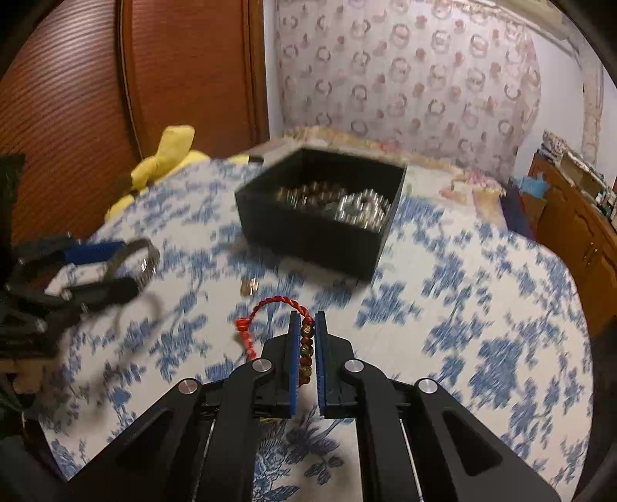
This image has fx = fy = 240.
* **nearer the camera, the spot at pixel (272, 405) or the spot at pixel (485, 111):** the spot at pixel (272, 405)
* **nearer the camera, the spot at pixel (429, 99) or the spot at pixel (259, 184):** the spot at pixel (259, 184)
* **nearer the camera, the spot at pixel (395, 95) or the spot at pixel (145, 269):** the spot at pixel (145, 269)
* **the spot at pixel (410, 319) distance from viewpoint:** 16.6 centimetres
